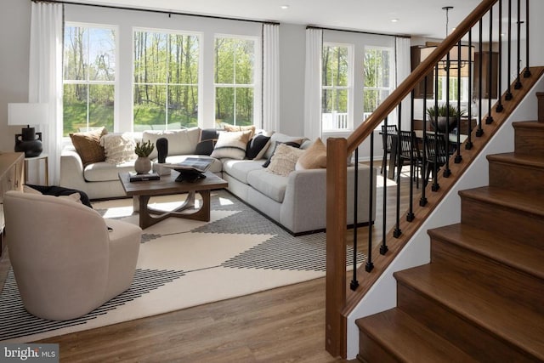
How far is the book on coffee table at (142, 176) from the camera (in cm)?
462.5
